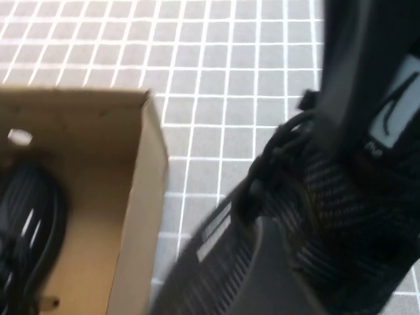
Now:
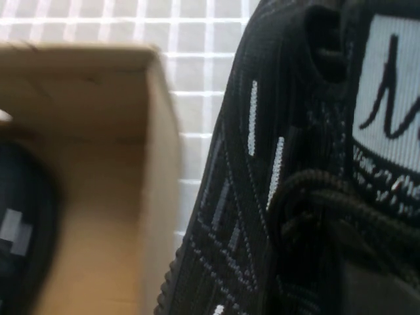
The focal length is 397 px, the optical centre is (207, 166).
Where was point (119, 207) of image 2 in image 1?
[116, 213]
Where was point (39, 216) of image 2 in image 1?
[52, 216]
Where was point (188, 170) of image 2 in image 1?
[171, 186]
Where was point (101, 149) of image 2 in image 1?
[104, 167]
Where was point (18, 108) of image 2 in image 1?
[42, 133]
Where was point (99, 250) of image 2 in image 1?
[97, 246]
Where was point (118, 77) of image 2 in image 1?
[119, 111]
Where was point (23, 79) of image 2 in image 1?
[48, 111]
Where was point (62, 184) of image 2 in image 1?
[71, 194]
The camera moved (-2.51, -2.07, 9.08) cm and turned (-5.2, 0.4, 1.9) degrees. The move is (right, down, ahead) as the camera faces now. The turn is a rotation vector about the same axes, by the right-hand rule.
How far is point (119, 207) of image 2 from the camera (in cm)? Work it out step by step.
Same point in image 1: (116, 213)
Lens distortion: small
Corrected for the turn = (116, 213) rotated by (5.2, -0.4, -1.9) degrees = (115, 180)
Disparity in y = 180 - 207 = -27 px
Pixels from centre = 180 - 166 = 14 px
Depth = (focal length * move down - pixels from centre * move ahead) / disparity = (397 * (-2.07) - 14 * 9.08) / (-27) = (-821.79 - 127.12) / (-27) = -948.91 / (-27) = 35.1 cm
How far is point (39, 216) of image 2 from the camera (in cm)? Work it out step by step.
Same point in image 1: (52, 216)
Lens distortion: small
Corrected for the turn = (52, 216) rotated by (5.2, -0.4, -1.9) degrees = (51, 185)
Disparity in y = 185 - 216 = -31 px
Pixels from centre = 185 - 166 = 19 px
Depth = (focal length * move down - pixels from centre * move ahead) / disparity = (397 * (-2.07) - 19 * 9.08) / (-31) = (-821.79 - 172.52) / (-31) = -994.31 / (-31) = 32.1 cm
